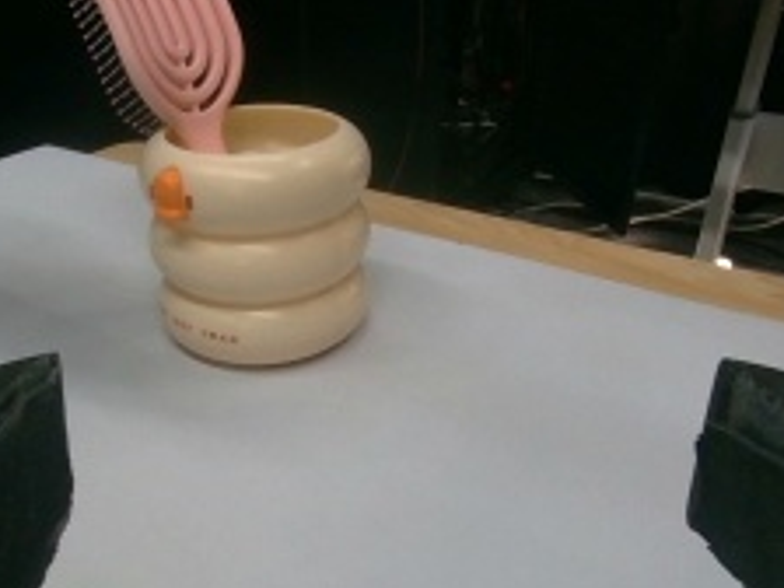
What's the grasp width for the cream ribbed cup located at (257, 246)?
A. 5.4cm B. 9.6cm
B

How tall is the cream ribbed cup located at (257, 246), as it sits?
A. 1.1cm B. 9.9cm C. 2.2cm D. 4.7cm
B

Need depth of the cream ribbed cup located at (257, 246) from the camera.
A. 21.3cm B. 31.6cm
B

